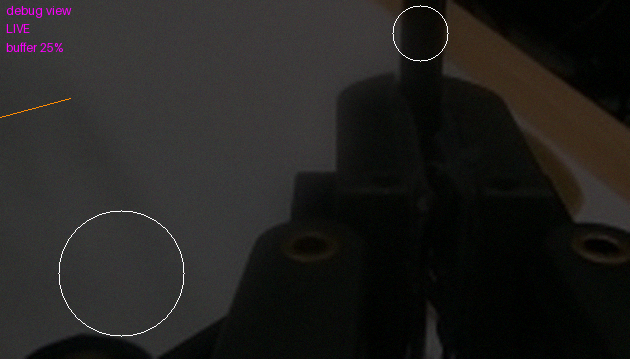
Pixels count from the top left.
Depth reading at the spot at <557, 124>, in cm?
Around 50.9 cm
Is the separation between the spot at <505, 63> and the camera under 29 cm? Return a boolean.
False
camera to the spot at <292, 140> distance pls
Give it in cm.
Around 42.2 cm
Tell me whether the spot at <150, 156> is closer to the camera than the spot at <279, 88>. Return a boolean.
True
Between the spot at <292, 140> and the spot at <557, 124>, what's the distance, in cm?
Around 21.1 cm
